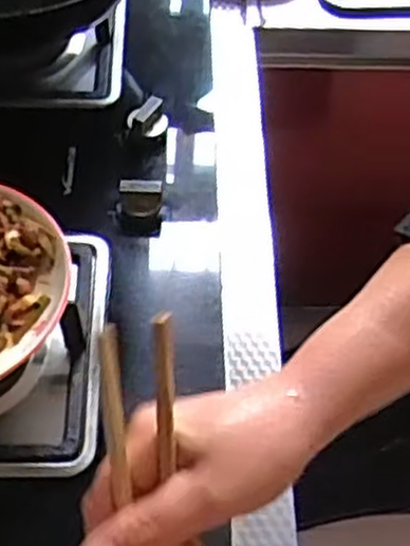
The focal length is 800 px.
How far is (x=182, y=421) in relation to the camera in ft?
1.173

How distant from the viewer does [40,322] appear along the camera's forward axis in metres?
0.597

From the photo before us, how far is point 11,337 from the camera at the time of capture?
23.59 inches

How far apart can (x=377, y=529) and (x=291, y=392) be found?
3.593 feet

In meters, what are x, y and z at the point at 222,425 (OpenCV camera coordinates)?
(0.008, 0.067, 0.358)

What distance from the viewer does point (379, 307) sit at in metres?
0.398

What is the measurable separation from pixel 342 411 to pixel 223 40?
0.749m

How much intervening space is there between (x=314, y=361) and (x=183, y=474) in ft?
0.275

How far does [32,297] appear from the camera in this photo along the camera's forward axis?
617mm

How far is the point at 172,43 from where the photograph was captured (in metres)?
0.954

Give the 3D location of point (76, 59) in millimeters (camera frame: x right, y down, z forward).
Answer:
(-147, -244, 912)

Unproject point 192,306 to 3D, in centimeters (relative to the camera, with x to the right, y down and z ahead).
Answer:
(-1.1, 3.0, 70.8)

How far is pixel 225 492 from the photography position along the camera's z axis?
34.4 centimetres

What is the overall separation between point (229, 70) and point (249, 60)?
6.8 centimetres

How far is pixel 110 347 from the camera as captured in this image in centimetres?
34.3

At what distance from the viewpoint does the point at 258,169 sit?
1129 millimetres

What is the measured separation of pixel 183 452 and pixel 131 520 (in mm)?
36
